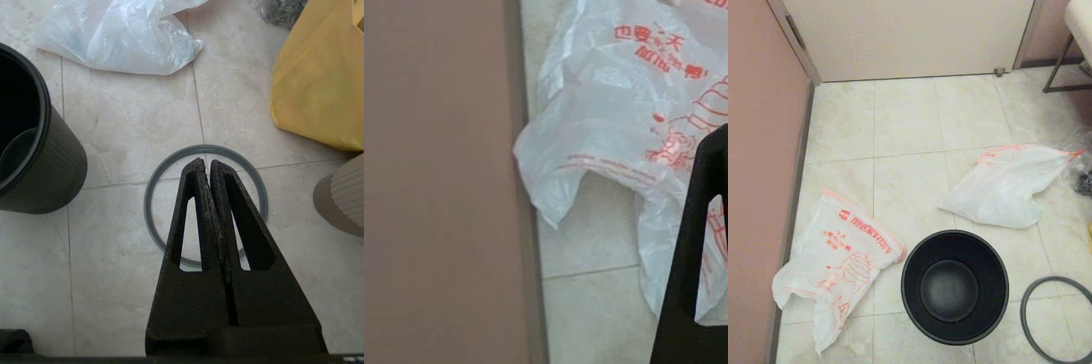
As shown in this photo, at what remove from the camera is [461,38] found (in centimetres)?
60.4

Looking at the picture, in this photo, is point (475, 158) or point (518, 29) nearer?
point (475, 158)

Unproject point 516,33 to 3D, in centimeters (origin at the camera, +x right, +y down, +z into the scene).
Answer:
(-3.4, -18.5, 77.1)

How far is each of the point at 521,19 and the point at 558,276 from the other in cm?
33.4

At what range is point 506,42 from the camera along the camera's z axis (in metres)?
0.727

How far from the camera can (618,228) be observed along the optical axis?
705mm

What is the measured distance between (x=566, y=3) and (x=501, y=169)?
270 millimetres

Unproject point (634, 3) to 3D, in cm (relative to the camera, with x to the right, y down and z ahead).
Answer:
(11.2, -22.7, 75.6)

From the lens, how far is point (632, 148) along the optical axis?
0.621 m

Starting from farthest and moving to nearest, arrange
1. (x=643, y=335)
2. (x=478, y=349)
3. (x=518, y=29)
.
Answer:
(x=518, y=29), (x=643, y=335), (x=478, y=349)

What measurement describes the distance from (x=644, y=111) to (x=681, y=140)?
0.055 metres

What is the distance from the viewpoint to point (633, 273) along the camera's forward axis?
0.690 meters

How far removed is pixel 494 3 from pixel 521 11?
3.66 inches

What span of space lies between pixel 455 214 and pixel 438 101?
0.314 feet

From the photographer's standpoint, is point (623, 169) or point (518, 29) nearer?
point (623, 169)

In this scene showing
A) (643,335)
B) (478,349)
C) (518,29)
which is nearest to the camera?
(478,349)

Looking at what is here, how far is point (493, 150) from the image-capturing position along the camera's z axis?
0.632 metres

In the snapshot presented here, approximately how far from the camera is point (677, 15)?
2.405 ft

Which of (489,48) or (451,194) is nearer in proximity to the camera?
(451,194)

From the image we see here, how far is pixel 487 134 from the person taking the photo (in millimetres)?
625

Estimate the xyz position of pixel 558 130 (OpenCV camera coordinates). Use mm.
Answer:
(14, -54, 635)

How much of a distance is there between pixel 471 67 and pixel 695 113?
0.251 meters

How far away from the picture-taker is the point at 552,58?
0.758 meters
